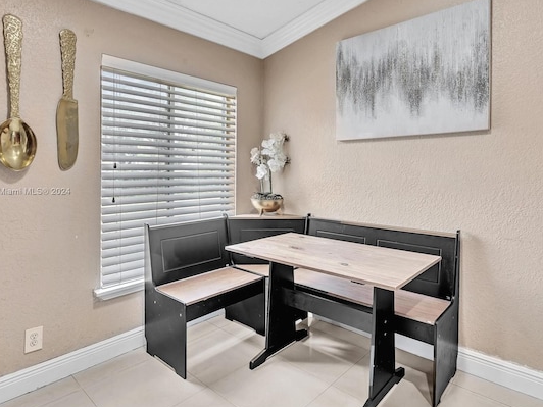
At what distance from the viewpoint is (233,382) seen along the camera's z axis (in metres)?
2.10

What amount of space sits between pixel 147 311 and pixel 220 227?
2.62 ft

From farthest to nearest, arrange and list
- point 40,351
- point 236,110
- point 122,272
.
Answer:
point 236,110, point 122,272, point 40,351

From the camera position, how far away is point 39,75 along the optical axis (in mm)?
1928

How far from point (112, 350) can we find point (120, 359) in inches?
3.2

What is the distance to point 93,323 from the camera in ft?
7.40

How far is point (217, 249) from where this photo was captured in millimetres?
2717

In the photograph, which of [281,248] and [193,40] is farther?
[193,40]

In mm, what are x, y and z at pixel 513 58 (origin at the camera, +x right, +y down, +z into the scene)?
(1385, -830, 1977)

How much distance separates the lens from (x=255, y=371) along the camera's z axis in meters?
2.20

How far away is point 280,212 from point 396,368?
4.94ft

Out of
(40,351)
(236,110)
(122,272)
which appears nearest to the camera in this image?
(40,351)

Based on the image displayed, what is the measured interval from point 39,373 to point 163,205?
1244 millimetres

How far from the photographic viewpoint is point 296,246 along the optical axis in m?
2.23

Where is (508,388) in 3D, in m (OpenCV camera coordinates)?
(1.38, 1.07, 2.07)

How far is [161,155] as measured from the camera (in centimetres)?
255

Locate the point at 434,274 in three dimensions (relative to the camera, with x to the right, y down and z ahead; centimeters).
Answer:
(104, 46, 226)

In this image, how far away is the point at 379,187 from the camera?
2558 mm

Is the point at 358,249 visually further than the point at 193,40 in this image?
No

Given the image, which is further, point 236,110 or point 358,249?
point 236,110

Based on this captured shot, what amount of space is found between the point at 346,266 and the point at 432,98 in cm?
128

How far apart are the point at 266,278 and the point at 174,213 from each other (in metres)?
0.87

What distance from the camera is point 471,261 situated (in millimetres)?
2209
